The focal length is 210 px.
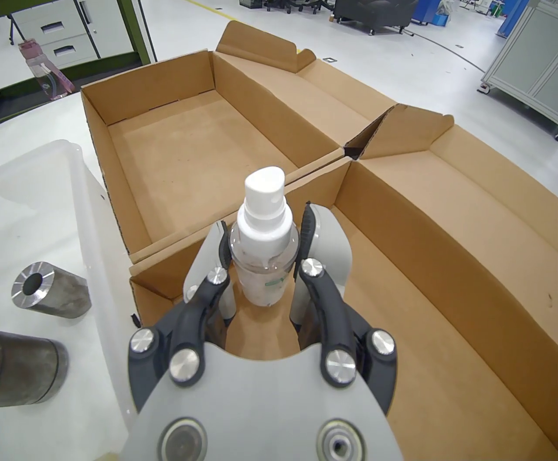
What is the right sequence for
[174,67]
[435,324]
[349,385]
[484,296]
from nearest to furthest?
[349,385]
[484,296]
[435,324]
[174,67]

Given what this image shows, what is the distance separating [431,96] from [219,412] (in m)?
2.165

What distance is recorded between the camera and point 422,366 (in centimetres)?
16.1

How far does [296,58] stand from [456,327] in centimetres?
51.7

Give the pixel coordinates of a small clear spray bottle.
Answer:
[263, 245]

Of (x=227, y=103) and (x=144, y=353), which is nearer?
(x=144, y=353)

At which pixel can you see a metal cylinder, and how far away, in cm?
[49,291], 14.9 cm

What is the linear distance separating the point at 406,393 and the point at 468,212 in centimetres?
17.2

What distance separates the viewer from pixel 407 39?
217.6 cm

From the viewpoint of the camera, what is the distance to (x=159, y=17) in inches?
100.28

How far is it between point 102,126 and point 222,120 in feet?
0.572

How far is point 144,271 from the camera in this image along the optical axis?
0.141 metres

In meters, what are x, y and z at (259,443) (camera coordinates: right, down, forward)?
(-0.003, 0.049, 0.043)

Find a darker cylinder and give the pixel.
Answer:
(26, 372)

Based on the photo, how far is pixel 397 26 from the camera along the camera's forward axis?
235.7 cm

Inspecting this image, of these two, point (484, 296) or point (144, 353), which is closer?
point (144, 353)

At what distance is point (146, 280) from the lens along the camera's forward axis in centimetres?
14.8

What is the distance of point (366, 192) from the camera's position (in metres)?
0.198

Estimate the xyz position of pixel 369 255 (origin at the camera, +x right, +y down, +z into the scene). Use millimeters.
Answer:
(102, 33, 212)

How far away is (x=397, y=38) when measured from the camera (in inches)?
85.79
